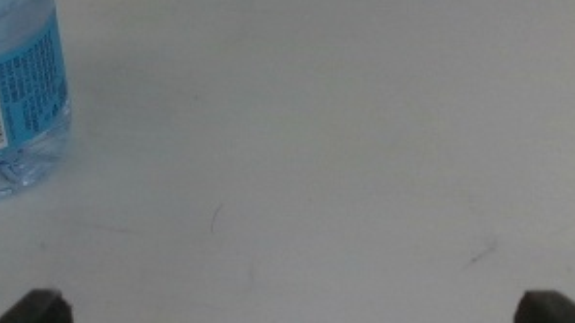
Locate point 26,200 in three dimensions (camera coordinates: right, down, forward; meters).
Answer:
(-0.090, 0.013, 0.299)

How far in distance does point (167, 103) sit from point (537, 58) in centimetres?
16.1

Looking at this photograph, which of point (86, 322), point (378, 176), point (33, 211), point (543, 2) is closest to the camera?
point (86, 322)

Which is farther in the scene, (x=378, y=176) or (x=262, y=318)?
(x=378, y=176)

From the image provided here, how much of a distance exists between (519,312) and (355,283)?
0.544 feet

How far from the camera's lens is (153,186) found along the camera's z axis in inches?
12.14

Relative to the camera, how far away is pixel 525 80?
37.1 centimetres

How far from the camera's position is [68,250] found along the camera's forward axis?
283 millimetres

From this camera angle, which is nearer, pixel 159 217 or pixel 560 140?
pixel 159 217

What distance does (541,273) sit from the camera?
0.290m

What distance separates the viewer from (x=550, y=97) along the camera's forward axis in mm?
363

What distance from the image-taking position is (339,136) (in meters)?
0.336

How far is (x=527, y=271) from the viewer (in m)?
0.290

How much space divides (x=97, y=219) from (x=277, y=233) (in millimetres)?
61

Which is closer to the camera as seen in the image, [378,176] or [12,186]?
[12,186]

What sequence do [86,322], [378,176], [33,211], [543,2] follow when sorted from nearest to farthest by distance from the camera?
[86,322], [33,211], [378,176], [543,2]

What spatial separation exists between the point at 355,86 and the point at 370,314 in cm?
11.8

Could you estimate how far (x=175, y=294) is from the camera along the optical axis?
0.894 ft

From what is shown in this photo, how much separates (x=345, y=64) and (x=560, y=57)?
0.094 metres

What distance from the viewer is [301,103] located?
350 mm

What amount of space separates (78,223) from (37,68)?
0.179 feet

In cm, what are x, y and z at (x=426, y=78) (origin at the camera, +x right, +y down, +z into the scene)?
(5.8, -3.5, 36.9)

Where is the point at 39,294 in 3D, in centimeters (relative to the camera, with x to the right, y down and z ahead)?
(-3.2, 1.7, 11.3)
